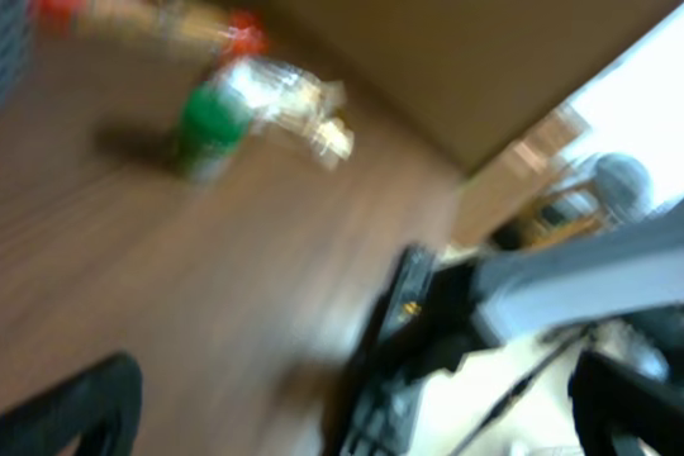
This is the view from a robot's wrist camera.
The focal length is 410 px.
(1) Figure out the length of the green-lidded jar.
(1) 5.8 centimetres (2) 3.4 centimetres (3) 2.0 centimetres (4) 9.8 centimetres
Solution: (4) 9.8 centimetres
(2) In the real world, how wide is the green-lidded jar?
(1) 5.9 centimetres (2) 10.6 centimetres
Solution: (1) 5.9 centimetres
